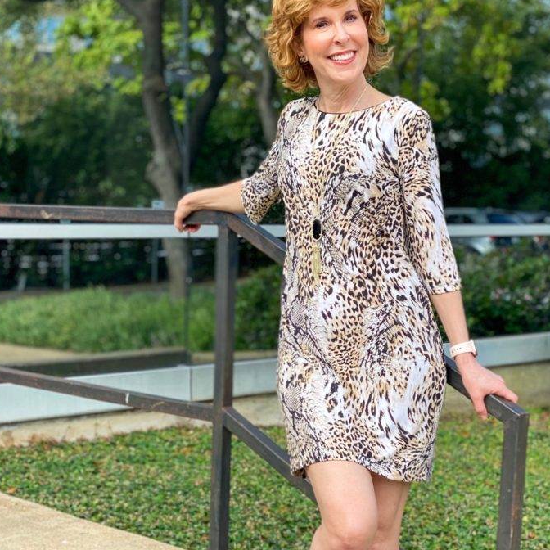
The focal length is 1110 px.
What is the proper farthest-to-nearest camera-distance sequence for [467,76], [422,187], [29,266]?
[467,76] > [29,266] > [422,187]

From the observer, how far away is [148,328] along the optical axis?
21.2 feet

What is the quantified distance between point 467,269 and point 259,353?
1.46m

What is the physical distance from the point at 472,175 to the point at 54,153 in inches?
120

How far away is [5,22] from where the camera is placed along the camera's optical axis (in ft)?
20.0

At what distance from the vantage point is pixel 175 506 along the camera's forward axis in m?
4.30

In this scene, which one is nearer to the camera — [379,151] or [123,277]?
[379,151]

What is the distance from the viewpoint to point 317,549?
7.93 ft

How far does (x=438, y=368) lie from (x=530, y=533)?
2017 mm

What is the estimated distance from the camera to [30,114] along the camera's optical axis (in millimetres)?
6318

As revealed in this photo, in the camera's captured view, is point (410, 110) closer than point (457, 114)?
Yes

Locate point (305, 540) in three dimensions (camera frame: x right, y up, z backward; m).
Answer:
(0.11, -0.94, -3.95)

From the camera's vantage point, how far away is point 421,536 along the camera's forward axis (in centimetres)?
407

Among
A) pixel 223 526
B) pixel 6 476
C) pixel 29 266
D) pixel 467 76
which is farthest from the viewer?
pixel 467 76

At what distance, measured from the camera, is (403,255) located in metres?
2.41

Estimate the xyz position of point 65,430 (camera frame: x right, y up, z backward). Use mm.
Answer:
(-1001, -746, -5326)

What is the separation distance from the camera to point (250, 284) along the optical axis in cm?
636

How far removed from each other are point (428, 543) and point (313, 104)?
201 cm

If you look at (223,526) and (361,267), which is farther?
(223,526)

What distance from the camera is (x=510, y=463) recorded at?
2.31 m

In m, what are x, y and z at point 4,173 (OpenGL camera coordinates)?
(-1.51, 0.57, -6.20)

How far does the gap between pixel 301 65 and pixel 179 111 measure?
4053 mm

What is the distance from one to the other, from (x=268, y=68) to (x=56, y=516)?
390 cm
